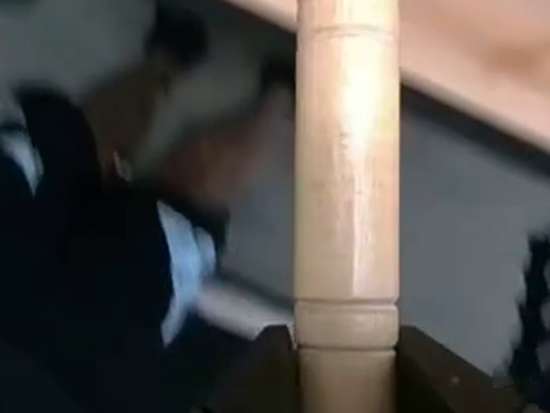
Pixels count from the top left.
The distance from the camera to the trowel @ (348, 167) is 10 cm.
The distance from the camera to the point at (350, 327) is 9 cm.
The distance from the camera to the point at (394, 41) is 10 cm.
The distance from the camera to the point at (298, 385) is 10 cm.
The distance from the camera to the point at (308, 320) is 10 cm.
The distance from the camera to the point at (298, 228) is 10 cm.
